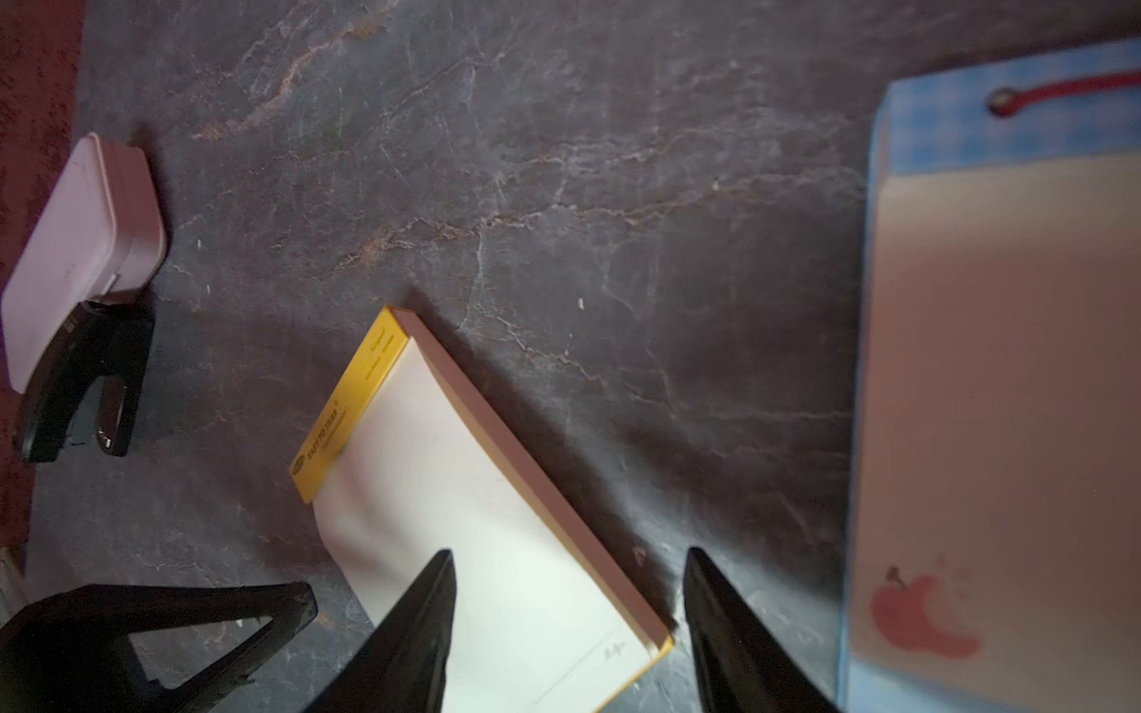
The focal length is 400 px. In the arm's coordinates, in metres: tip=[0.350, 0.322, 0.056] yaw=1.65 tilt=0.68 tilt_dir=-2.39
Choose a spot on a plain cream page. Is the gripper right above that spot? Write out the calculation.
Plain cream page: at (413, 496)
Where the gripper would land: (622, 519)
Error right in the picture ≈ -0.073 m
Error up in the picture ≈ 0.003 m
Picture right, in the arm's axes = (cos(yaw), sin(yaw)) = (cos(1.65), sin(1.65)) = (-0.079, 0.997)
Picture up, in the arm's axes = (-sin(yaw), cos(yaw)) = (-0.997, -0.079)
Move = error right × picture right + error up × picture up = -0.073 × (-0.079, 0.997) + 0.003 × (-0.997, -0.079) = (0.003, -0.073) m
New position = tip + move = (0.350, 0.322) + (0.003, -0.073) = (0.353, 0.249) m
Distance to move = √(0.003² + (-0.073)²) = 0.073 m
Lined up (within 0.02 m)? 0.073 ≥ 0.02, so no
